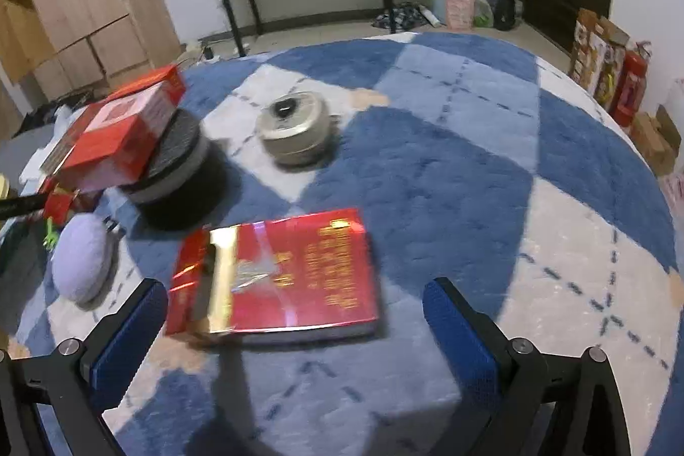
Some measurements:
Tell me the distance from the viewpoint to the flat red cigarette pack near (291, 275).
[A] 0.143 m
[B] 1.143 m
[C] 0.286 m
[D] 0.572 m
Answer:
[A] 0.143 m
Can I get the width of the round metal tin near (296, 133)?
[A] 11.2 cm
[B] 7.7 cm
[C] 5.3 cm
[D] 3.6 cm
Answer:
[C] 5.3 cm
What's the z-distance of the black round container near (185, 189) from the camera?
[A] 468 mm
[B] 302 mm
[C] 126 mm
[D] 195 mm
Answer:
[D] 195 mm
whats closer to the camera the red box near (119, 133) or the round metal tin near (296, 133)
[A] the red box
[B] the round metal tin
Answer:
[A] the red box
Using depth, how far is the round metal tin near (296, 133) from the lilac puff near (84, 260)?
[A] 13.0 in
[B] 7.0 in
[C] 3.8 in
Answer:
[B] 7.0 in
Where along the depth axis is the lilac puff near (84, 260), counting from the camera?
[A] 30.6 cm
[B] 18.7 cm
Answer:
[B] 18.7 cm
